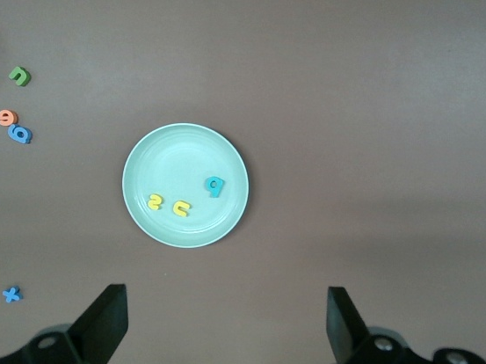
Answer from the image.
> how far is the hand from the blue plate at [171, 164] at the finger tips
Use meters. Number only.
0.41
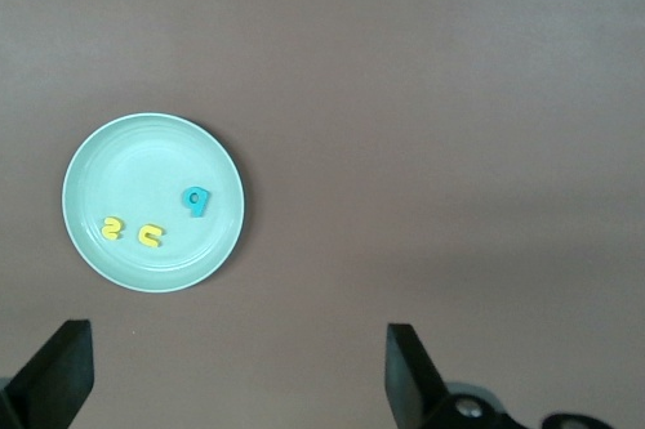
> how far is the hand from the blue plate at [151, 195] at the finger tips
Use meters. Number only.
0.41
